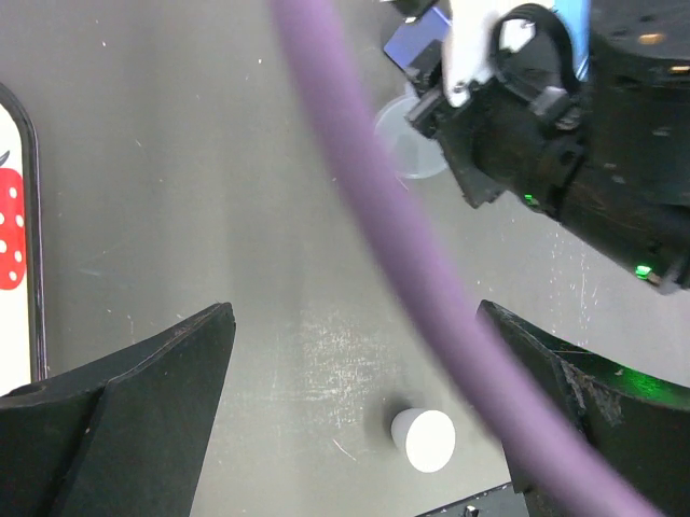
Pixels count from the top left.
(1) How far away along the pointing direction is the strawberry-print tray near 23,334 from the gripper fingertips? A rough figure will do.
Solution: Roughly 0.04 m
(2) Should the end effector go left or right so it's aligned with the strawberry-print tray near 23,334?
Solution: Left
